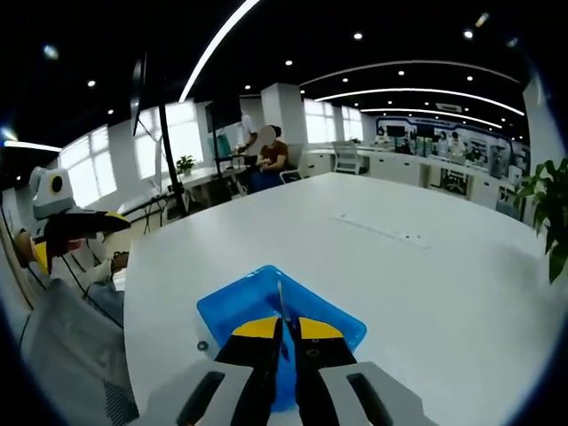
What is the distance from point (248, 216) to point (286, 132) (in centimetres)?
361.5

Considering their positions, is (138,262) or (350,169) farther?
(350,169)

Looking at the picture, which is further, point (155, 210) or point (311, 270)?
point (155, 210)

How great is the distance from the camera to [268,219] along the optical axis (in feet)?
1.826

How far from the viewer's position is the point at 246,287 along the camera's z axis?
24.5 centimetres

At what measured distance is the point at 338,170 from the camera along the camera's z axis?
9.480 feet

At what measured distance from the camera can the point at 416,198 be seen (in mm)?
616

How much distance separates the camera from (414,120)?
4.555 m

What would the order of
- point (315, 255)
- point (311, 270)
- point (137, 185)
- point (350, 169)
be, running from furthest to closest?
point (137, 185)
point (350, 169)
point (315, 255)
point (311, 270)

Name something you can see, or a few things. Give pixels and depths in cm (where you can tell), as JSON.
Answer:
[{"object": "container", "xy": [224, 311], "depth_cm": 22.7}, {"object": "tweezers", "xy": [281, 304]}]

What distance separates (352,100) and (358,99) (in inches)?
7.70

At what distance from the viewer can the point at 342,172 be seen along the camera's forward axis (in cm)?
284.5

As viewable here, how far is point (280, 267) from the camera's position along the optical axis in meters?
0.343

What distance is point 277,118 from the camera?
3.510m

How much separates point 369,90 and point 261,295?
17.383 feet

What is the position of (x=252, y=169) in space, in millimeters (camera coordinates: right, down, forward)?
(-423, -723, 2232)

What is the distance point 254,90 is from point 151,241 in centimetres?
469.2

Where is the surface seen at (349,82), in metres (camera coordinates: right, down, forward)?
(1.512, -3.498, 3.326)
